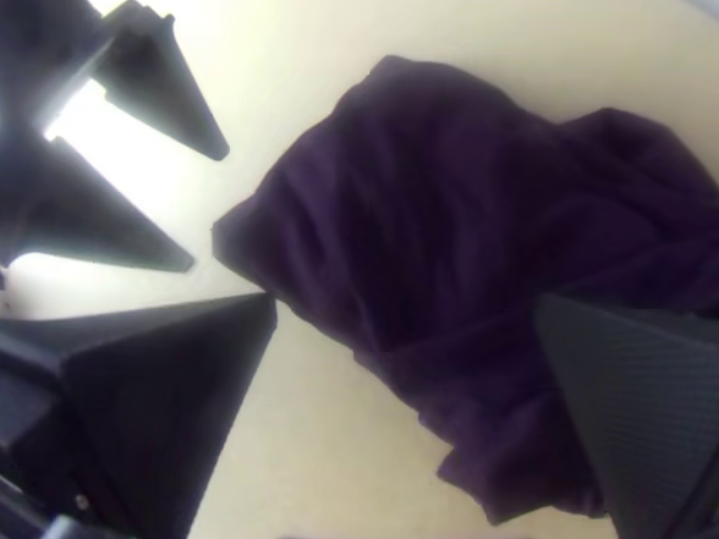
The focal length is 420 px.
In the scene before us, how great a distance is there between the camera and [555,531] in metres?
0.226

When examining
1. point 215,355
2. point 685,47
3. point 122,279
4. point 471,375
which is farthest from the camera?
point 122,279

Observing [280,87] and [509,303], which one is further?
[280,87]

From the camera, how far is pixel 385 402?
26.5cm

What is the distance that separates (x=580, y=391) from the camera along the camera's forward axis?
0.079 meters

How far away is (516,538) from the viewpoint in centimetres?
23.4

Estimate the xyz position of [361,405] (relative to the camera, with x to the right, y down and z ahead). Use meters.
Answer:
(0.000, 0.090, 0.269)

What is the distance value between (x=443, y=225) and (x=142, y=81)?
0.161 m

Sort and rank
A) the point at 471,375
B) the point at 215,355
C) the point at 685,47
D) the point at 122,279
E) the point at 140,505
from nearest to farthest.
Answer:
the point at 140,505 < the point at 215,355 < the point at 471,375 < the point at 685,47 < the point at 122,279

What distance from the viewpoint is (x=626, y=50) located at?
228mm

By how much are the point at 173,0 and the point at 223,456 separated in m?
0.443

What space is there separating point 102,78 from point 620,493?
0.820 ft

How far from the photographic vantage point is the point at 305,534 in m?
0.275

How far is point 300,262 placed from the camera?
0.632 ft

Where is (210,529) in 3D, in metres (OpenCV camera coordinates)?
(-0.134, 0.231, 0.299)

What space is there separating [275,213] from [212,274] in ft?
0.421

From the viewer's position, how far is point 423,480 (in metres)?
0.255

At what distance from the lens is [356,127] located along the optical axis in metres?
0.202

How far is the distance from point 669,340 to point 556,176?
0.417ft

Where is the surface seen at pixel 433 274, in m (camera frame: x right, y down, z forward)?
(0.030, 0.002, 0.172)

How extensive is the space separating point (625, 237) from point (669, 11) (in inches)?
9.53

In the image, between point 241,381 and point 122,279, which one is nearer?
point 241,381

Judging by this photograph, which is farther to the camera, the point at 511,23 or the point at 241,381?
the point at 511,23
